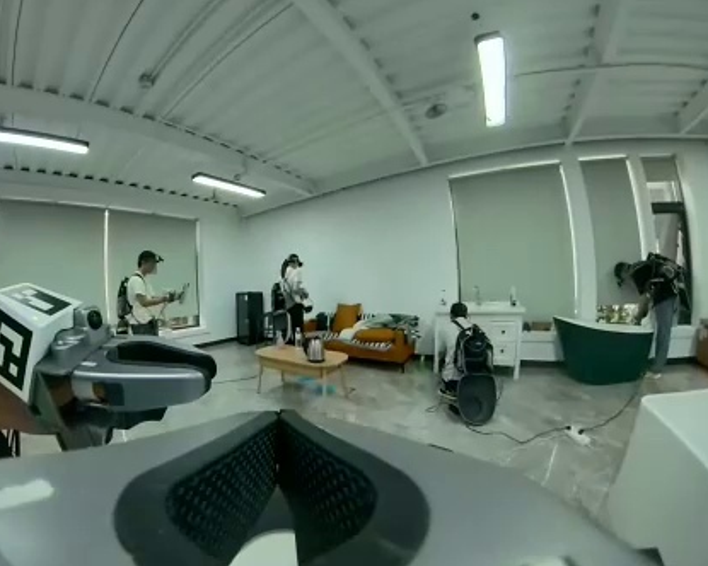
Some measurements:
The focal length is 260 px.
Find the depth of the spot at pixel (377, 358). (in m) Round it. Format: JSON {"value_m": 3.42}
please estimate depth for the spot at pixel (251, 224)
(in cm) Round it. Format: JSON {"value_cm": 516}
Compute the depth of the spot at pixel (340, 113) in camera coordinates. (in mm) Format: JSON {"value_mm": 2530}
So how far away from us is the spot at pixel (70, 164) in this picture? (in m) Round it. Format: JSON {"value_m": 1.93}
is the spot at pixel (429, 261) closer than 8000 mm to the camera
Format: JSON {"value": true}
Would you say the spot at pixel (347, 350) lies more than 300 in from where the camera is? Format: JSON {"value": false}
